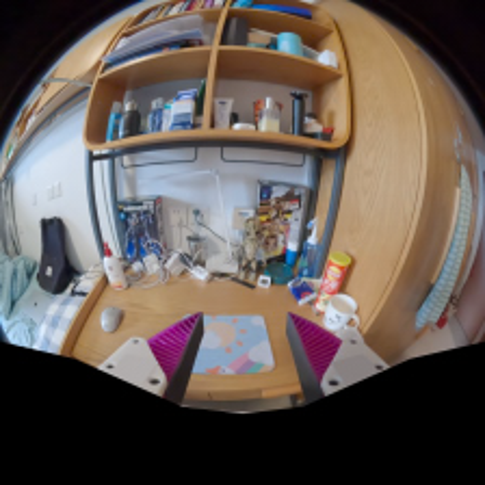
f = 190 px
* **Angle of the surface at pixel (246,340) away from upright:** 89 degrees
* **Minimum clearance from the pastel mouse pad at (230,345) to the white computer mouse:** 0.276m
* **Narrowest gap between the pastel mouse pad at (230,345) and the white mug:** 0.177m
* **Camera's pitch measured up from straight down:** 64 degrees
